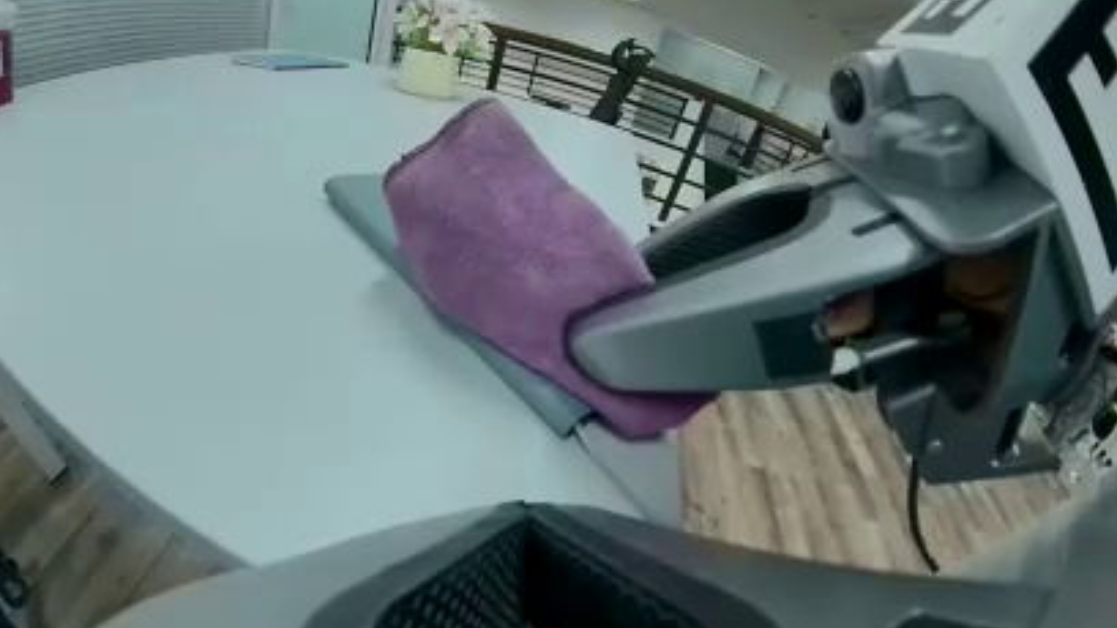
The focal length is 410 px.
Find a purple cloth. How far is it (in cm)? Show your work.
Location: (503, 247)
Edge pixels: (490, 341), (612, 224)
Apparent size = sqrt((612 - 490)**2 + (341 - 224)**2) = 169 px
Actual size ~ 6.0 cm
Depth = focal length * actual size / apparent size = 410 * 6.0 / 169 = 14.6 cm
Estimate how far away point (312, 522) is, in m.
0.09
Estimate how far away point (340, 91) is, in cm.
57.8
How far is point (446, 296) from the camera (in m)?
0.15
